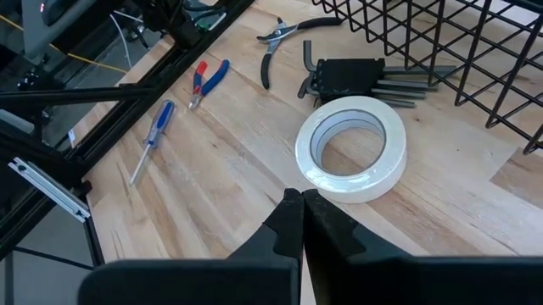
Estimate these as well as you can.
Question: To move the white tape roll off the picture by the shortest route, should it be slid right or left? Format: JSON
Answer: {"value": "right"}

Question: After mirroring the image left-to-right, is the white tape roll on the right or left side? Format: JSON
Answer: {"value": "left"}

